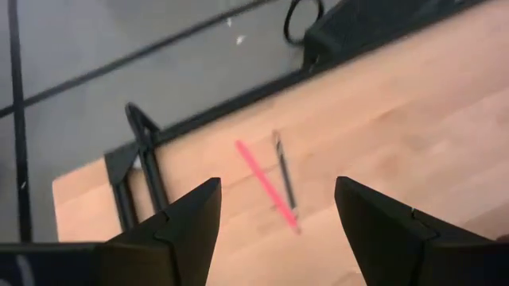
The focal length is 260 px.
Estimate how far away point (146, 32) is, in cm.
171.9
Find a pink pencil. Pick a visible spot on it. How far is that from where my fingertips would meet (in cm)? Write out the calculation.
Where the fingertips would meet: at (280, 190), depth ≈ 11.0 cm
Pink pencil: at (285, 210), depth ≈ 39.0 cm
Ahead = object depth − fingertip depth = 39.0 − 11.0 = 28.0 cm
Right of the fingertips ≈ 3.3 cm
Down from the fingertips ≈ 8.0 cm
Distance = √(ahead² + right² + down²) = √(28.0² + 3.3² + 8.0²) = 29.3 cm
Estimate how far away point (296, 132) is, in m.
0.43
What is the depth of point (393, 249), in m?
0.07
